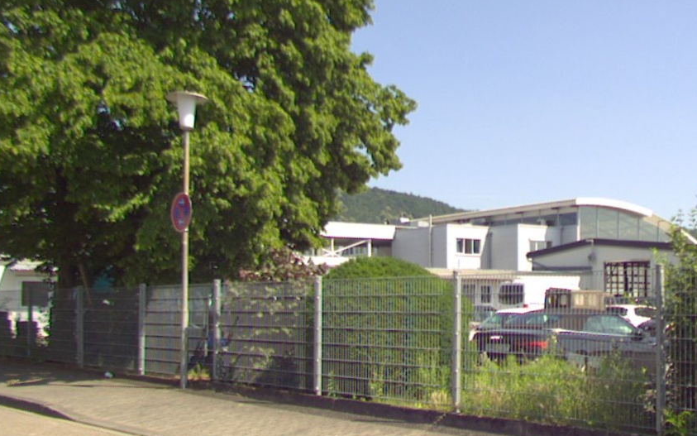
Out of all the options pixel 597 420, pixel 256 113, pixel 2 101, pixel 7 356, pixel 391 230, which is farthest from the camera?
pixel 391 230

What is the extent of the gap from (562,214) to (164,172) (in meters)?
63.3

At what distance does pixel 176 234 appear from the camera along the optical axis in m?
14.4

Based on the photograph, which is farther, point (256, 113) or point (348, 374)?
point (256, 113)

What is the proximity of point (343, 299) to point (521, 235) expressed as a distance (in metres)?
63.6

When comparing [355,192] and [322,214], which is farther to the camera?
[355,192]

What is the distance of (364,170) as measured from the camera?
20.6 meters

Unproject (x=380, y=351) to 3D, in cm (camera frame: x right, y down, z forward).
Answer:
(41, 163, 1039)

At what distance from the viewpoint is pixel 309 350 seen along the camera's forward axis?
36.4 feet

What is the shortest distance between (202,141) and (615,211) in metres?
67.1

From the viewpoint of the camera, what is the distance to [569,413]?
26.9 ft

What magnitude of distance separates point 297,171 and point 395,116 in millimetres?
3391

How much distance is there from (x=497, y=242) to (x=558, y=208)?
645 centimetres

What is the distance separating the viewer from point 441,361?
10.6m

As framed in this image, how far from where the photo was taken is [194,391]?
42.3ft

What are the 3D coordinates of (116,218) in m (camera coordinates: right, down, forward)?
(-3.83, 0.03, 14.65)

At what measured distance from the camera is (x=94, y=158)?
601 inches

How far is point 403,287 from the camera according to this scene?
10964mm

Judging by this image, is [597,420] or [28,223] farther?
[28,223]

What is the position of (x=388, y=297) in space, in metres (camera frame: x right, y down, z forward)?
(0.53, 1.01, 10.84)

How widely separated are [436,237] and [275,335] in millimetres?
62671

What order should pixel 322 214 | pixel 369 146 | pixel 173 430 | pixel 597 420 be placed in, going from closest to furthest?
1. pixel 597 420
2. pixel 173 430
3. pixel 369 146
4. pixel 322 214

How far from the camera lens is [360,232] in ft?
257
